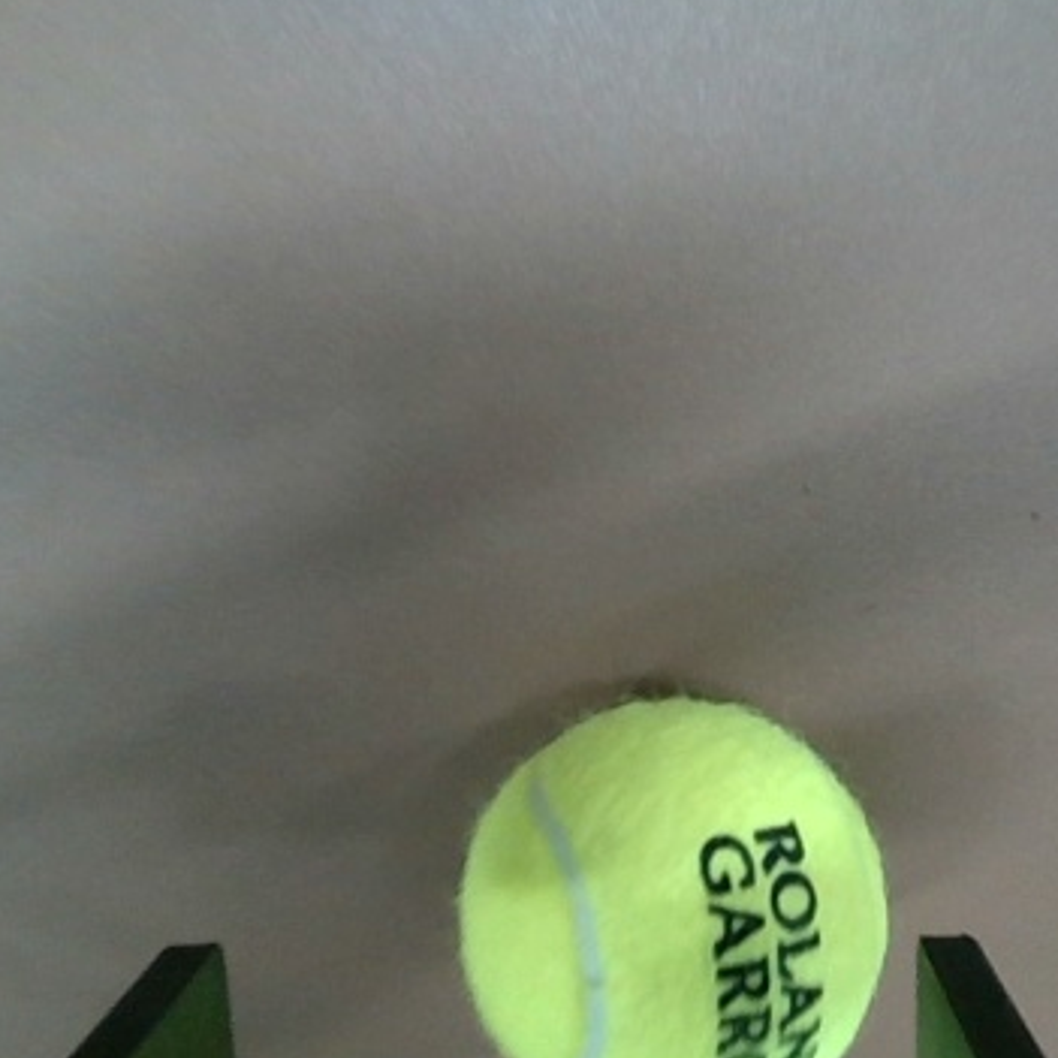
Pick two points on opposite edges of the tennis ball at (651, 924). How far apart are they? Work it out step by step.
True size ≈ 6.8 cm
Edges: (472, 985), (875, 850)
Size in pixels = √((875 − 472)² + (985 − 850)²) = 425 px
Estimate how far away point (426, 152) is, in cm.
17.9
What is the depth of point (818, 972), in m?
0.175
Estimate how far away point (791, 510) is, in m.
0.202
